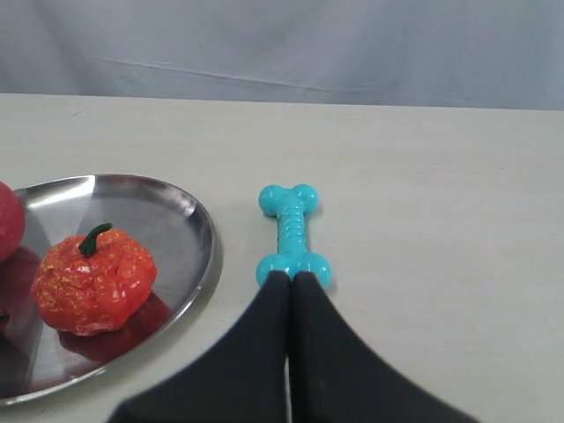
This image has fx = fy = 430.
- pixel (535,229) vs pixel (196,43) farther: Pixel (196,43).
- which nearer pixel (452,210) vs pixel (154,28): Pixel (452,210).
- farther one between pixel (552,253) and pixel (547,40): Pixel (547,40).
